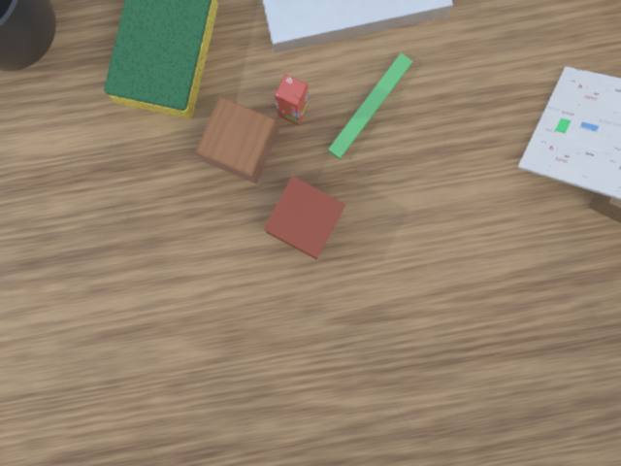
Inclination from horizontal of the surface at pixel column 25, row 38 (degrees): 87
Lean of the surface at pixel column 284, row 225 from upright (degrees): 90
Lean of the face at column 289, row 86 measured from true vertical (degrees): 90
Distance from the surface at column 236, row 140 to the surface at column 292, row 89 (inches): 2
